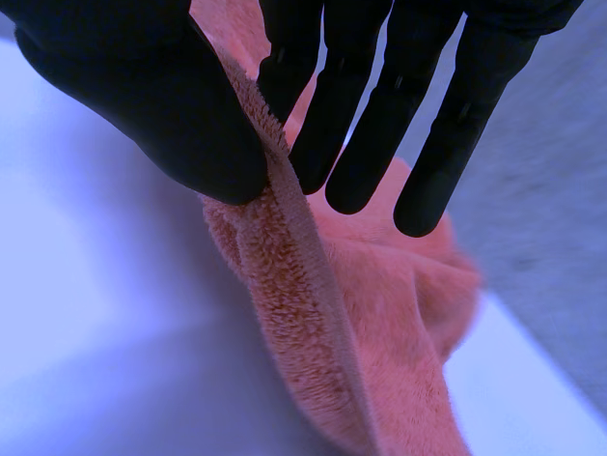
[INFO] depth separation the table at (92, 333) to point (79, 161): 7 cm
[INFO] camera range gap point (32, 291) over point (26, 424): 4 cm
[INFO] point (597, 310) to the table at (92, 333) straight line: 65 cm
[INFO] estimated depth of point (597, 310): 55 cm
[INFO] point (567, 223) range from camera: 57 cm
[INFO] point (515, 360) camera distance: 50 cm
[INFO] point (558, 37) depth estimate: 56 cm
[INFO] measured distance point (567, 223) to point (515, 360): 23 cm
